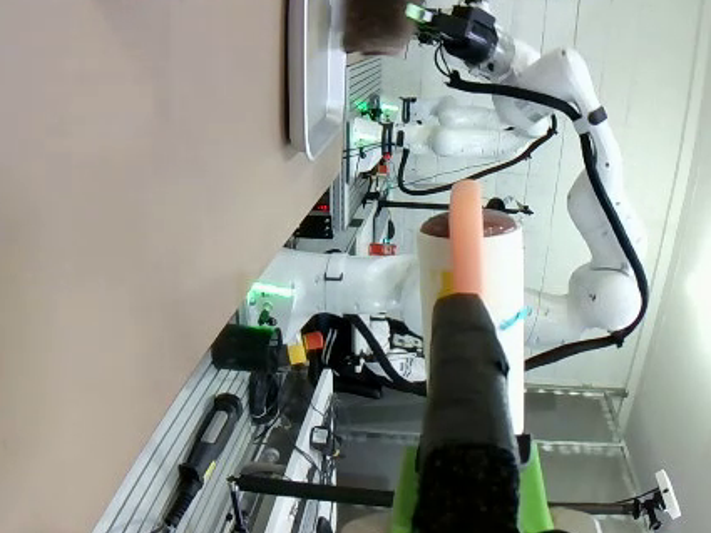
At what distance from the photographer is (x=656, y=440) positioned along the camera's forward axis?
11.491 ft

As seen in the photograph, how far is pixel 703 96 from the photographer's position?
3.299 metres

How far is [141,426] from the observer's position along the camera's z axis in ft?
1.451

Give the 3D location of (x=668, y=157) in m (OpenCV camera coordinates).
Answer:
(2.022, -0.726, 3.539)

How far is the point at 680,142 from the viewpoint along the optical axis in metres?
3.485

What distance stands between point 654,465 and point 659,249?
1.461m

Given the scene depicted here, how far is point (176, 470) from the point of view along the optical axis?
32.67 inches

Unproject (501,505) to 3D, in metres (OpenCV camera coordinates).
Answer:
(0.027, 0.046, 0.108)

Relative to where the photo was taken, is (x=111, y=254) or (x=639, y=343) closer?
(x=111, y=254)

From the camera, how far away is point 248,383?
3.628ft

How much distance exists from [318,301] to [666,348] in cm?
328.0

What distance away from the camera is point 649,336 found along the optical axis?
12.989 ft

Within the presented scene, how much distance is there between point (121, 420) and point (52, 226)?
0.162 meters

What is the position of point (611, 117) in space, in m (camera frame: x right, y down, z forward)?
(1.615, -0.965, 3.547)

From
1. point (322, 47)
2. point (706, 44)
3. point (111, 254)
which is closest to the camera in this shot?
point (111, 254)

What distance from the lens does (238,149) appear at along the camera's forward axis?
0.621 metres

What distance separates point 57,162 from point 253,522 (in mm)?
896

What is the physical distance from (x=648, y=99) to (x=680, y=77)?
0.868 ft

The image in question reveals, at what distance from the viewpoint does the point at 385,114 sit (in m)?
2.599

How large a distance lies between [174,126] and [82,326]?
18.5 centimetres

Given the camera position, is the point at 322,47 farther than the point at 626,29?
No

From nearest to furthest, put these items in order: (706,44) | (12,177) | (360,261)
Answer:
(12,177) → (360,261) → (706,44)

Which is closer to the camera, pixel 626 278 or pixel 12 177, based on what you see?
pixel 12 177
